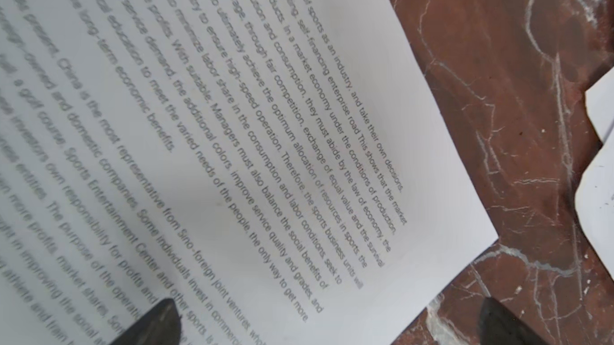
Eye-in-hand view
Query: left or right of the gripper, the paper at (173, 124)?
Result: left
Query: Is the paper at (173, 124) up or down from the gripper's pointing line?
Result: up
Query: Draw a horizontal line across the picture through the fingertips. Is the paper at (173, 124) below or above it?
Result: above
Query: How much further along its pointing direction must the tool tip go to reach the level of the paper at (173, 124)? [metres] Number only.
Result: 0.036
